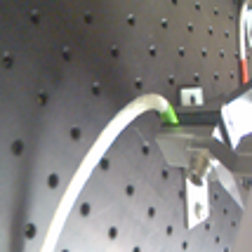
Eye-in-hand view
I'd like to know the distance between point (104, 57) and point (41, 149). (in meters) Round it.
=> 0.06 meters
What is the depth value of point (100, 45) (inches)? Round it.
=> 6 inches
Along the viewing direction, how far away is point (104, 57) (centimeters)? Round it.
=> 15 centimeters
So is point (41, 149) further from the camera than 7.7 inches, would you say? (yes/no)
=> no
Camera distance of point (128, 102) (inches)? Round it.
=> 6 inches
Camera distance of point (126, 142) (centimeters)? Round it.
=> 16 centimeters
